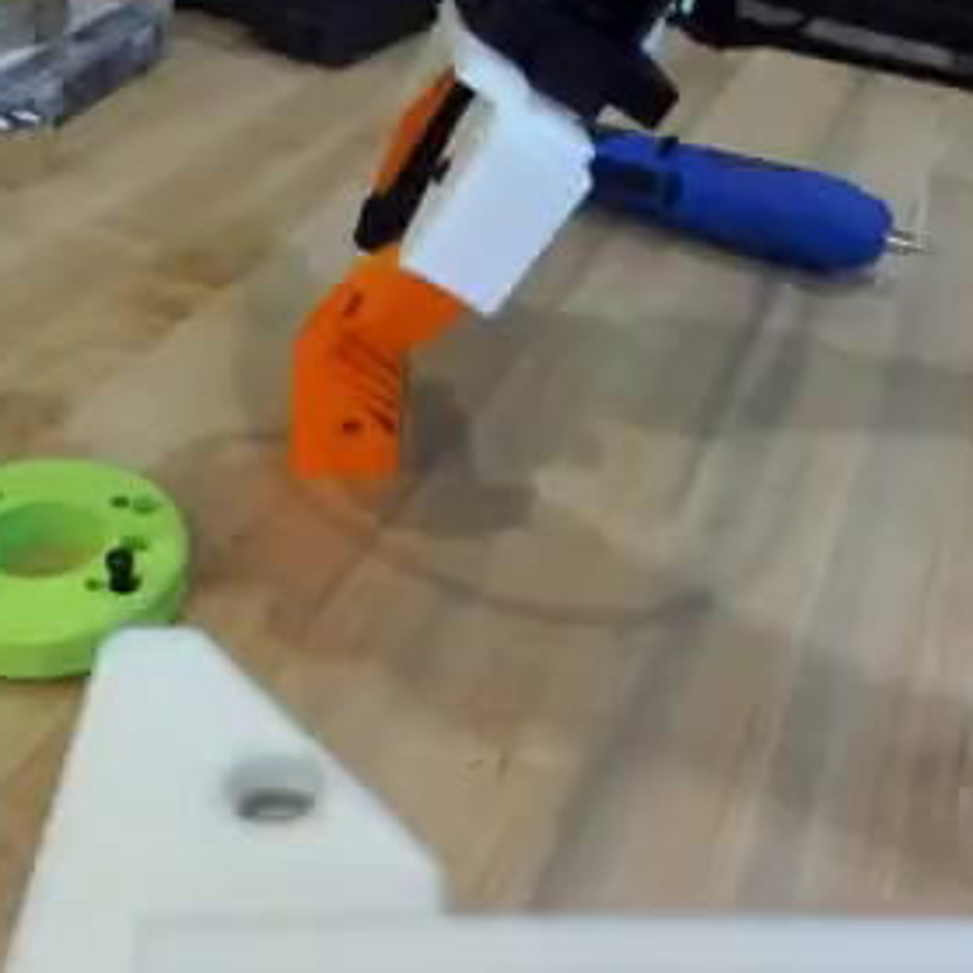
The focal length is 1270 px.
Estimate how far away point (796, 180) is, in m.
0.626
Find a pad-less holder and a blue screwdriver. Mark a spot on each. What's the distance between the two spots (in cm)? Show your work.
Pad-less holder: at (47, 547), depth: about 42.0 cm
Blue screwdriver: at (792, 218), depth: about 62.2 cm
Offset in the image plane: about 33.6 cm
Depth offset = 62.2 - 42.0 = 20.2 cm
Straight-line distance = sqrt(offset in the image plane^2 + depth offset^2) = sqrt(33.6^2 + 20.2^2) = 39.2 cm
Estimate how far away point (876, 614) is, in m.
0.436
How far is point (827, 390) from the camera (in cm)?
55.0
